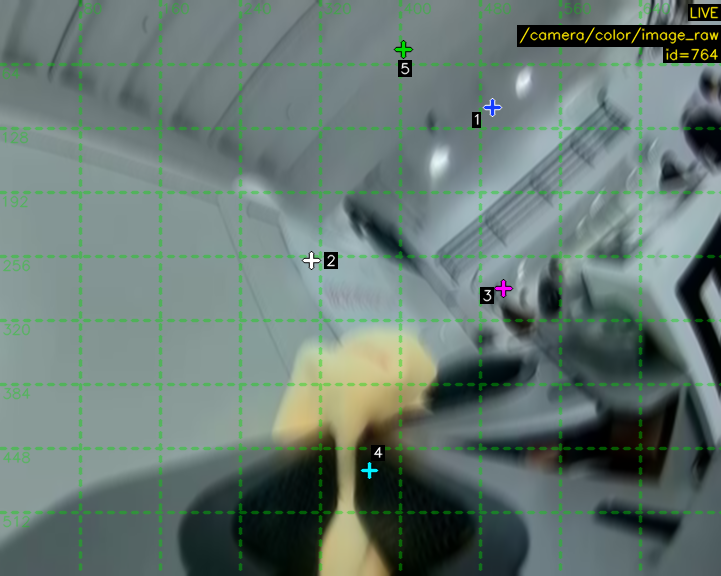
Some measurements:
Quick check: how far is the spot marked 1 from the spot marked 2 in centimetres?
I get 672.1 centimeters.

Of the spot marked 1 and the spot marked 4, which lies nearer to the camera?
The spot marked 4 is closer to the camera.

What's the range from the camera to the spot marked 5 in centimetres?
I'd estimate 109.0 centimeters.

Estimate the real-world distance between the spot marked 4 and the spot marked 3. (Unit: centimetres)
~702.6 centimeters

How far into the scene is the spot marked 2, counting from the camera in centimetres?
It's roughly 26.0 centimeters from the lens.

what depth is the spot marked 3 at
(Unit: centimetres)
About 621.6 centimeters from the camera.

